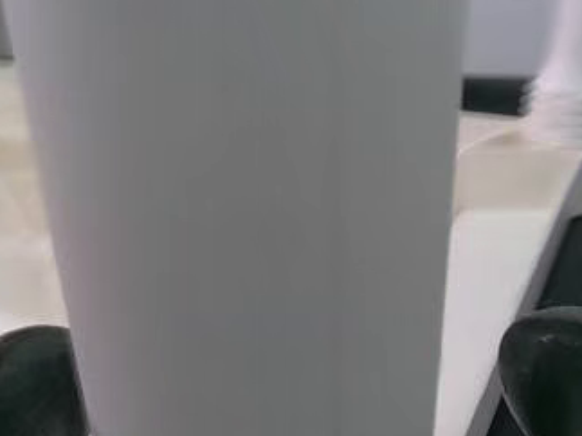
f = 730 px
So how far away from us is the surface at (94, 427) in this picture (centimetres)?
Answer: 7.8 cm
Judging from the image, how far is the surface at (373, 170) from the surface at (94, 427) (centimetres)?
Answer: 4.3 cm
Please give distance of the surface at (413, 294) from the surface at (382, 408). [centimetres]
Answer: 1.2 cm
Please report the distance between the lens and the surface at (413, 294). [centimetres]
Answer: 7.0 cm
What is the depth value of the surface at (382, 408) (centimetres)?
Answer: 7.2 cm
